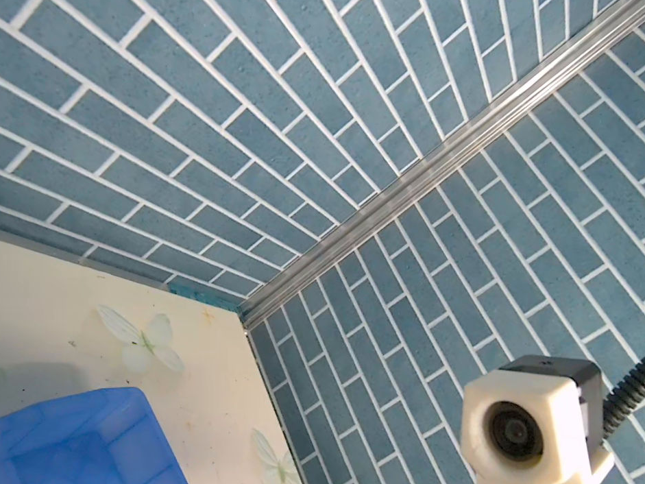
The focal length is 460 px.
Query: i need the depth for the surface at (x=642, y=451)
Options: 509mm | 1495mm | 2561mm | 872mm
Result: 509mm
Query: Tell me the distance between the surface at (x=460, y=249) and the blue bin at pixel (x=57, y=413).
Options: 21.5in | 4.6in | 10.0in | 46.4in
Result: 21.5in
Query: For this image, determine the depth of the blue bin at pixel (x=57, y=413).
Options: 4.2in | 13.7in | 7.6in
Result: 13.7in
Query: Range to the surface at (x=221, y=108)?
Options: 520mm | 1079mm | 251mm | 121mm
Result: 520mm
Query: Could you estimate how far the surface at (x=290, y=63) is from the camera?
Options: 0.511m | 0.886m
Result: 0.511m
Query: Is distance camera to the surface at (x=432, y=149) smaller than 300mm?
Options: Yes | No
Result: No
